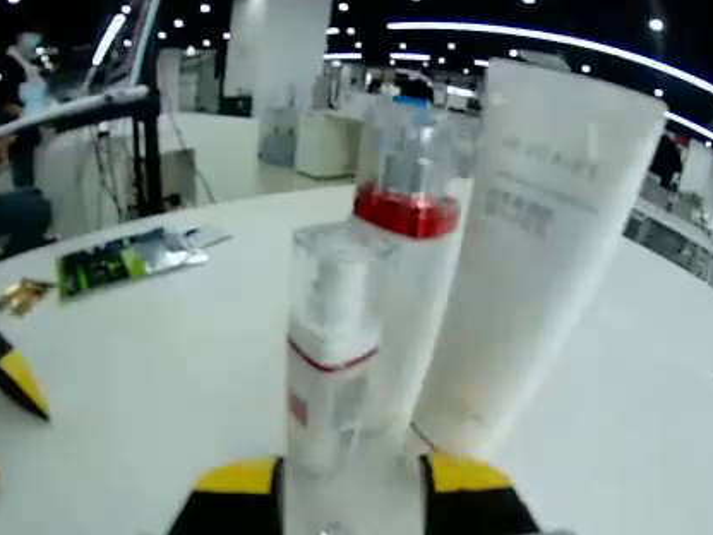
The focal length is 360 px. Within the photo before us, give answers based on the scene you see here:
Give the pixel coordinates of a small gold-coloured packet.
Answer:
(19, 294)

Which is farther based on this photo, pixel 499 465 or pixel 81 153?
pixel 81 153

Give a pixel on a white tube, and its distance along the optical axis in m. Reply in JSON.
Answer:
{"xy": [530, 251], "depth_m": 0.102}

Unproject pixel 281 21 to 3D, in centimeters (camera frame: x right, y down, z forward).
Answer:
(-84.4, -289.4, 341.6)

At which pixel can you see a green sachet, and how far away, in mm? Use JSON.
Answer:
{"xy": [127, 259], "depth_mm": 330}

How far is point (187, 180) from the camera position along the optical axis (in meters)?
1.879

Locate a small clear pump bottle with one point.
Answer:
(329,359)

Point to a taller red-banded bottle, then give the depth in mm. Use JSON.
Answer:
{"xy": [401, 276], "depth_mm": 140}

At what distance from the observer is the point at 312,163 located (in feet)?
11.537

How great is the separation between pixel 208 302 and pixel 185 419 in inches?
5.02

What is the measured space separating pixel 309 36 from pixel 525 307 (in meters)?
4.584

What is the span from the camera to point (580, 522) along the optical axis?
13.6 cm

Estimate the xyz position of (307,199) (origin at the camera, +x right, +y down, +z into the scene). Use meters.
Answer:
(-0.081, -0.113, 0.587)

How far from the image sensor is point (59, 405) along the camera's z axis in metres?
0.161

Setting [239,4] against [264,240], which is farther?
[239,4]

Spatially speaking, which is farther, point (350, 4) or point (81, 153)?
point (350, 4)

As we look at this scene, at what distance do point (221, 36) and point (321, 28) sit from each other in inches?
61.29

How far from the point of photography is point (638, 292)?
0.454 metres

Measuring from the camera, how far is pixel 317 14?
3614mm

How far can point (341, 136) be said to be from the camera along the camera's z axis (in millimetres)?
3480

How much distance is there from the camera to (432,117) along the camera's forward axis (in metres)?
0.127

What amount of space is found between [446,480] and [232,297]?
0.258 metres
